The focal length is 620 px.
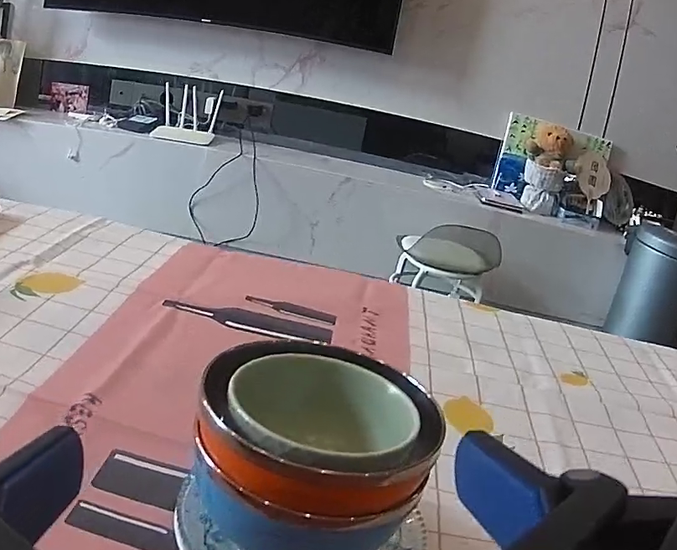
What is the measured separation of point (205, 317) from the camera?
2.001 feet

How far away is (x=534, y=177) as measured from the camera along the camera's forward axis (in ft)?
6.43

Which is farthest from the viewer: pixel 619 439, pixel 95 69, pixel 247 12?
pixel 95 69

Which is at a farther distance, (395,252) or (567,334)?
(395,252)

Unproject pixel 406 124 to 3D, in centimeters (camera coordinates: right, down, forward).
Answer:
(23.4, -50.4, 206.6)

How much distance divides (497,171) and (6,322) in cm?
179.7

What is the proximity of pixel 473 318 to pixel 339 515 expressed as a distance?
0.52 meters

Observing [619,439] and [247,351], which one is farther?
[619,439]

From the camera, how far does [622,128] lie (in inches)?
78.07

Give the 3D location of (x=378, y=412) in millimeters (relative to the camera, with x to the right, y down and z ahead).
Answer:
(22, 74, 336)

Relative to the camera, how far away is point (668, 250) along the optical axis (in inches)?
65.00

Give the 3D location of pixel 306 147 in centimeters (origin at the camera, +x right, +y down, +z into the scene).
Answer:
(-10.2, -41.9, 204.4)

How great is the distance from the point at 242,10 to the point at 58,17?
70.2cm

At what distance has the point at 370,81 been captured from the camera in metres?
1.99

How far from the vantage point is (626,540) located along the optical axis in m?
0.08

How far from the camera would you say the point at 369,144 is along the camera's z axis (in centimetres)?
209.0

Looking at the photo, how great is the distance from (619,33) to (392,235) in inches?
41.92

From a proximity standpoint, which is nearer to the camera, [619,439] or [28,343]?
[28,343]

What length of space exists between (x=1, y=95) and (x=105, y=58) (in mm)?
414

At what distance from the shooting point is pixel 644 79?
1.92 m

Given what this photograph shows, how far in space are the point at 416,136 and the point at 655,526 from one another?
207.0 cm

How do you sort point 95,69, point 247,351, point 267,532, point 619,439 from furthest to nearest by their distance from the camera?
point 95,69 > point 619,439 > point 247,351 > point 267,532

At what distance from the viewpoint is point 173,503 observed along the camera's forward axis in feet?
1.20
